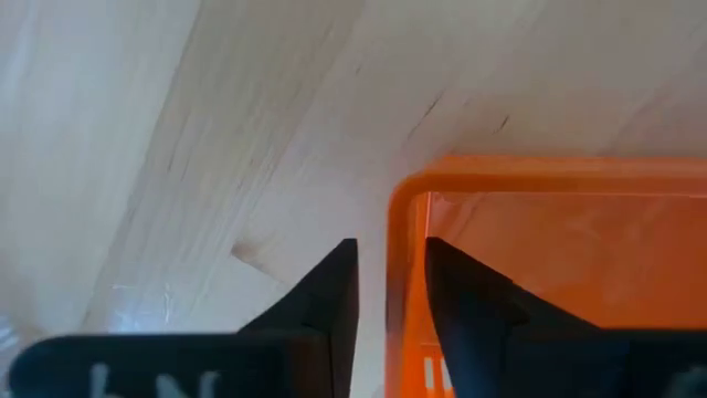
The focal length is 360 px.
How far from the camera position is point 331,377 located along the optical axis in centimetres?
6.9

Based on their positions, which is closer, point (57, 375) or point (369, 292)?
point (57, 375)

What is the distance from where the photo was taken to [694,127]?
11.8 centimetres

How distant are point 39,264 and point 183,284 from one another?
0.071 m

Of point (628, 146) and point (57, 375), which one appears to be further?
point (628, 146)

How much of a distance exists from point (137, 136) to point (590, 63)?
0.164 metres

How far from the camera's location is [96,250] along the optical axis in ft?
0.525

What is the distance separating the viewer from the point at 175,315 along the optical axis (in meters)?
0.170

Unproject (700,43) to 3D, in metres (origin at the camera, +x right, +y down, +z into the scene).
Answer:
(0.107, -0.048, 0.109)

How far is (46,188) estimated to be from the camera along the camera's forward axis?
0.150 meters

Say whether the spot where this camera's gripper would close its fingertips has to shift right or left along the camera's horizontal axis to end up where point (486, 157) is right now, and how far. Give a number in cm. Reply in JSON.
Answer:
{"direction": "right", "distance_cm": 3.7}

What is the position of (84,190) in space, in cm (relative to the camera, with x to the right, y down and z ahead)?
(-11.4, -0.3, 14.9)

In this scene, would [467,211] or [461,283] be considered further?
[467,211]

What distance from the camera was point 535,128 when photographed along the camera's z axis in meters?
0.123

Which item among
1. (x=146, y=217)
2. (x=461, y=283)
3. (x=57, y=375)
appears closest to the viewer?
(x=57, y=375)

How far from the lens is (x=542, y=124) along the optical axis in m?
0.122

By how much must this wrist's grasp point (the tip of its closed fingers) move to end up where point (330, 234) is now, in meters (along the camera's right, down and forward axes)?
(-0.020, -0.004, 0.037)

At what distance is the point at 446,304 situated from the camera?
0.273 feet

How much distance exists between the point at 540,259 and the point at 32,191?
214 millimetres

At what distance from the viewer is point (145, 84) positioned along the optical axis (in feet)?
0.426

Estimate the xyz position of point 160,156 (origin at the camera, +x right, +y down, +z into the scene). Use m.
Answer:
(-0.076, -0.017, 0.140)

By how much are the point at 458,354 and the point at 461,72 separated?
0.088m

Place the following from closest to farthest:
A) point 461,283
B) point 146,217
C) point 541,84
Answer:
1. point 461,283
2. point 541,84
3. point 146,217

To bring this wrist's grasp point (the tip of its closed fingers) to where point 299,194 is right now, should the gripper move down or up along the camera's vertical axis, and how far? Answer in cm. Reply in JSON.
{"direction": "up", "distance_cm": 2.0}

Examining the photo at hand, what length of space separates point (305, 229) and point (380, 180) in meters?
0.037

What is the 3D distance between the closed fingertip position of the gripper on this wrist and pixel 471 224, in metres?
0.045

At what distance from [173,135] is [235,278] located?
0.216ft
